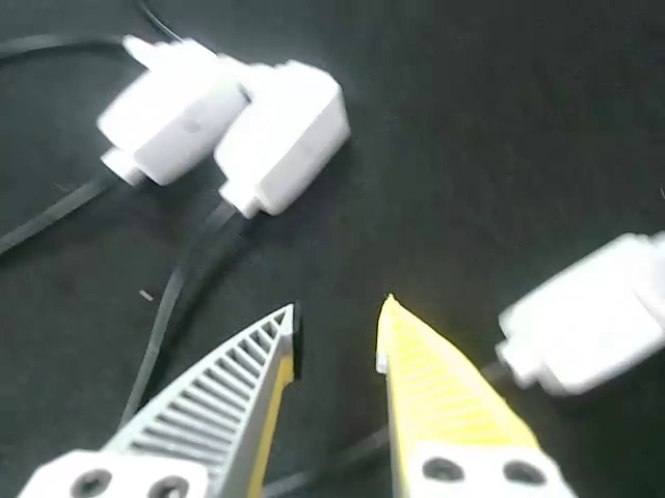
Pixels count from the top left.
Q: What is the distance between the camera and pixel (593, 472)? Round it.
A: Roughly 14 cm from the viewpoint.
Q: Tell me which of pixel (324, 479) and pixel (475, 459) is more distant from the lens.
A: I'd go with pixel (324, 479).
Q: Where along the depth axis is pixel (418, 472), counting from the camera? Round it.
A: Estimated at 7 cm.
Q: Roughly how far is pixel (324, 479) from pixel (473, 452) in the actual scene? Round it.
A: I get 8 cm.
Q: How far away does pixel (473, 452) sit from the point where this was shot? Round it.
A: It's roughly 8 cm from the lens.
